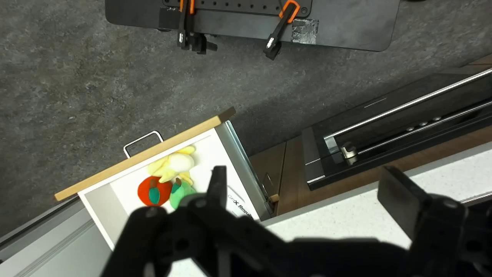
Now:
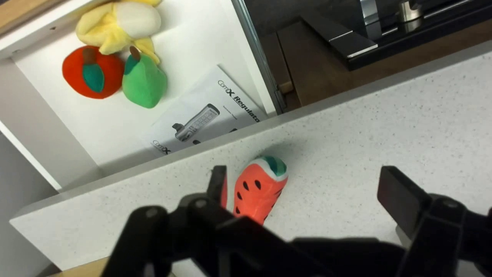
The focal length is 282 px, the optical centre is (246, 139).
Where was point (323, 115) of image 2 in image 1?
[280, 225]
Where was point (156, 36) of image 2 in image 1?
[191, 169]
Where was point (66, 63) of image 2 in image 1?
[140, 187]
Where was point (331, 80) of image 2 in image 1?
[298, 197]
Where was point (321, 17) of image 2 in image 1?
[312, 139]
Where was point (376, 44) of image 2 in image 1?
[324, 175]
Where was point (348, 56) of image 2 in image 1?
[308, 181]
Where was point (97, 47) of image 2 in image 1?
[157, 178]
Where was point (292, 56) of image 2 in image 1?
[287, 171]
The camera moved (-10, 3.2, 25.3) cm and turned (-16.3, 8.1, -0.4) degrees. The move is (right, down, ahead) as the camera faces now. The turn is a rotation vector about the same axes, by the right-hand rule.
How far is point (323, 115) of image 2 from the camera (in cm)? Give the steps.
In image 1: (280, 225)
Lens distortion: small
With the camera's turn undone = (280, 225) rotated by (16.3, -8.1, 0.4) degrees = (239, 142)
Parallax in x = 239 - 323 = -84 px
Pixels from centre = 239 - 246 = -7 px
Depth = (focal length * move right - pixels from centre * move ahead) / parallax = (282 * (-10) - (-7) * 25.3) / (-84) = (-2820 - (-177.1)) / (-84) = -2642.9 / (-84) = 31.5 cm
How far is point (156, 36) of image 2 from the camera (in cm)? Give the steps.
In image 1: (191, 169)
Lens distortion: small
With the camera's turn undone = (191, 169) rotated by (16.3, -8.1, 0.4) degrees = (147, 87)
Parallax in y = 87 - 36 = 51 px
Pixels from centre = 87 - 139 = -52 px
Depth = (focal length * move down - pixels from centre * move ahead) / parallax = (282 * 3.2 - (-52) * 25.3) / 51 = (902.4 - (-1315.6)) / 51 = 2218 / 51 = 43.5 cm
